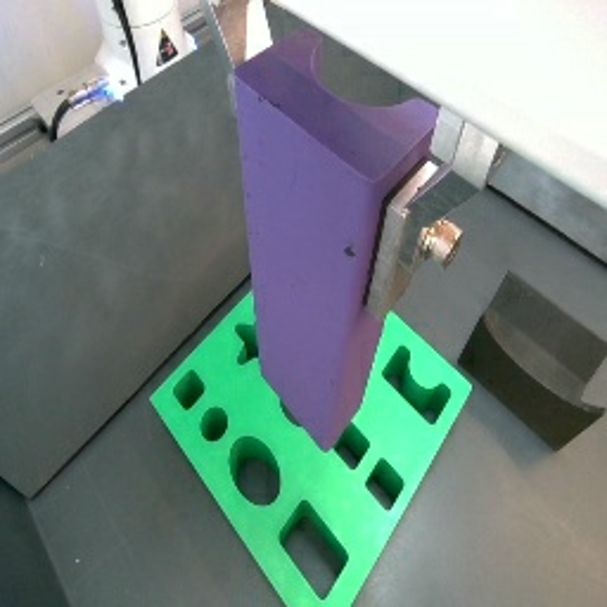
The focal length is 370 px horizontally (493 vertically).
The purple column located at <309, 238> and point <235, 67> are 5.5 centimetres apart.
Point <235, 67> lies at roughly 13.7 centimetres from the camera.
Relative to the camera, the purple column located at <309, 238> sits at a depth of 13.7 centimetres.
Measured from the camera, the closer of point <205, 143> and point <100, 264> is point <100, 264>.
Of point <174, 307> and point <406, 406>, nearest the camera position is point <406, 406>.
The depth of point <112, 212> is 37.9 centimetres.
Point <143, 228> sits 40.4 centimetres from the camera.
